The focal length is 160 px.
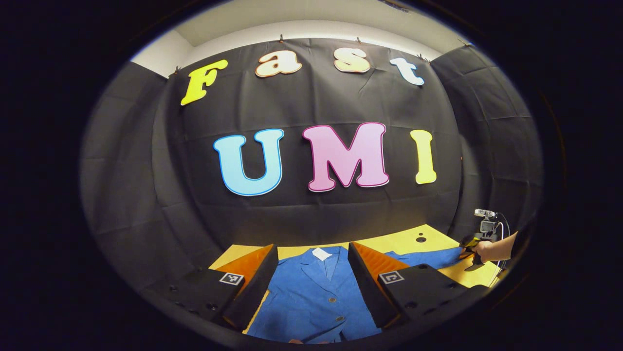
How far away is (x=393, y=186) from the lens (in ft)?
2.21

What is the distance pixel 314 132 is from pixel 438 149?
0.70 m

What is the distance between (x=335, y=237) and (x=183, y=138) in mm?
1023

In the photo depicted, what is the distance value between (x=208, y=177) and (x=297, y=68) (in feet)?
2.50

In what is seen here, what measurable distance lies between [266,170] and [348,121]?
0.43 m

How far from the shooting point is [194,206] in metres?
0.69

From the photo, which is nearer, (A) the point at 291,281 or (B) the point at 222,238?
(A) the point at 291,281

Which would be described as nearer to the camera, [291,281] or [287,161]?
[291,281]

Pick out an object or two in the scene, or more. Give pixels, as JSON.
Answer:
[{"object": "jacket", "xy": [316, 297]}]

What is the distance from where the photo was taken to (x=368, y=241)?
0.70 m

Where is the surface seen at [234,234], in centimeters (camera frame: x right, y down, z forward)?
(-40.5, 33.6, 71.2)

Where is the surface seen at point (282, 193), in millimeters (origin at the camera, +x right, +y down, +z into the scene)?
(-125, 73, 677)

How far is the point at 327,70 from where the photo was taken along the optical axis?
586 mm

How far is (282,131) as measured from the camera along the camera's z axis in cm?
63.6

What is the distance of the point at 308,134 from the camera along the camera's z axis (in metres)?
0.64

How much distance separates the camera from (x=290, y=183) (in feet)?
2.20

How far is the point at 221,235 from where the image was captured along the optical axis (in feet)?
2.34
